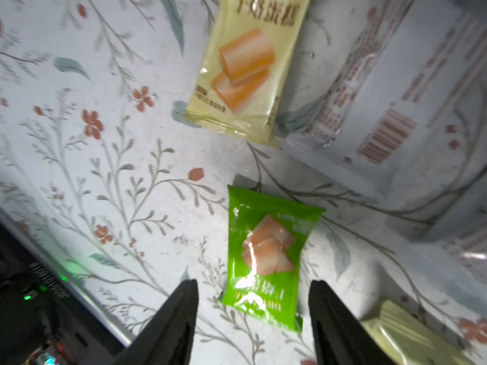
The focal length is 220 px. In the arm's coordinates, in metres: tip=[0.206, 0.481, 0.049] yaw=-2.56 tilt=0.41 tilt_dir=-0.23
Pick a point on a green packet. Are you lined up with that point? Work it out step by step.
Green packet: pixel (272, 223)
Going straight down, the gripper lands at: (266, 266)
Error right in the picture ~ 0.002 m
Error up in the picture ~ 0.021 m
Picture right, in the arm's axes = (cos(yaw), sin(yaw)) = (cos(-2.56), sin(-2.56)) = (-0.836, -0.549)
Picture up, in the arm's axes = (-sin(yaw), cos(yaw)) = (0.549, -0.836)
Move = error right * picture right + error up * picture up = 0.002 * (-0.836, -0.549) + 0.021 * (0.549, -0.836) = (0.010, -0.019) m
Goal = tip + move = (0.206, 0.481) + (0.010, -0.019) = (0.216, 0.462) m
Length of the move = sqrt(0.010**2 + (-0.019)**2) = 0.021 m
Lined up (within 0.02 m)? 0.021 >= 0.02, so no
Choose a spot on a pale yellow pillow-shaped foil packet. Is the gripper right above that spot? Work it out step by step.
Pale yellow pillow-shaped foil packet: pixel (263, 7)
Going straight down, the gripper lands at: (266, 266)
Error right in the picture ~ -0.001 m
Error up in the picture ~ 0.110 m
Picture right, in the arm's axes = (cos(yaw), sin(yaw)) = (cos(-2.56), sin(-2.56)) = (-0.836, -0.549)
Picture up, in the arm's axes = (-sin(yaw), cos(yaw)) = (0.549, -0.836)
Move = error right * picture right + error up * picture up = -0.001 * (-0.836, -0.549) + 0.110 * (0.549, -0.836) = (0.061, -0.091) m
Goal = tip + move = (0.206, 0.481) + (0.061, -0.091) = (0.267, 0.390) m
Length of the move = sqrt(0.061**2 + (-0.091)**2) = 0.110 m
Lined up (within 0.02 m)? 0.110 >= 0.02, so no
